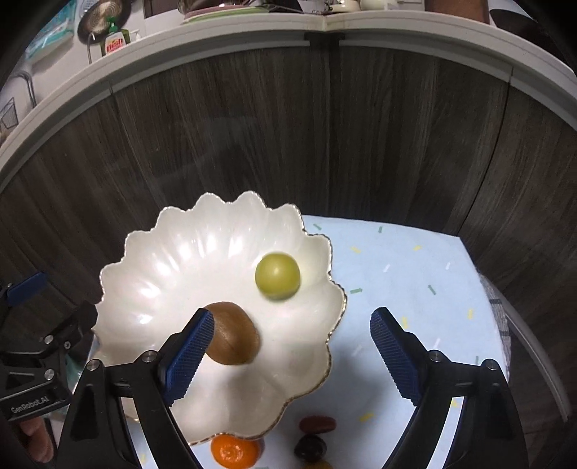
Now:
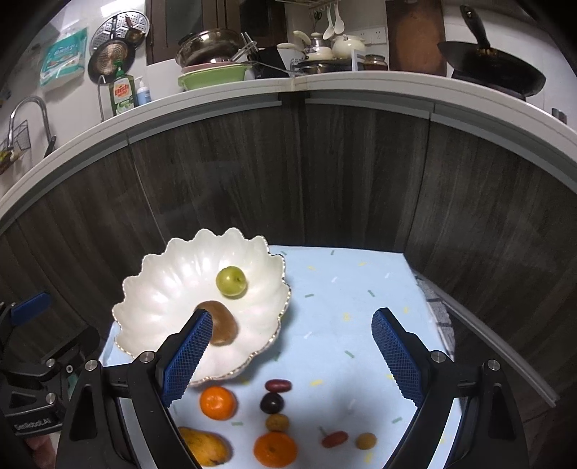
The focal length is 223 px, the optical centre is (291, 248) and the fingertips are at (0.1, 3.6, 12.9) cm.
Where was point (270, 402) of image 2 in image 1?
[309, 450]
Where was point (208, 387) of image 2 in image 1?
[222, 437]
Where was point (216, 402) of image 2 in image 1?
[234, 454]
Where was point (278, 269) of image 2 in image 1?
[319, 256]
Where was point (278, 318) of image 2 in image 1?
[328, 337]
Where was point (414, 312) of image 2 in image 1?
[480, 317]
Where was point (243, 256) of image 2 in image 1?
[264, 233]
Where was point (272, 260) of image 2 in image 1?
[309, 242]
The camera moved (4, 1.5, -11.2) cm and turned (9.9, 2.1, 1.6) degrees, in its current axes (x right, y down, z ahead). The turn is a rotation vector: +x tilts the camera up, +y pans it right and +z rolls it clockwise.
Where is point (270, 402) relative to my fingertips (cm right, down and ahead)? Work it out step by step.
In image 1: (309, 450)
Lens distortion: too large to triangulate
Depth by eye ≈ 20.9 cm
Right of the camera ≈ -2.4 cm
Down from the camera ≈ 17.5 cm
Offset = (right, down, depth) − fingertips = (-2.4, 17.5, 20.9) − (0.1, 3.6, 12.9) = (-2.5, 13.9, 8.0) cm
Is that point where the fingertips would close? no
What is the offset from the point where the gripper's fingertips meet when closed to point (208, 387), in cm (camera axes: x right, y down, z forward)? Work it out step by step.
In image 1: (222, 437)
Lens distortion: too large to triangulate
Depth by eye ≈ 21.7 cm
Right of the camera ≈ -10.0 cm
Down from the camera ≈ 16.7 cm
Offset = (right, down, depth) − fingertips = (-10.0, 16.7, 21.7) − (0.1, 3.6, 12.9) = (-10.1, 13.1, 8.8) cm
Is that point where the fingertips would close? no
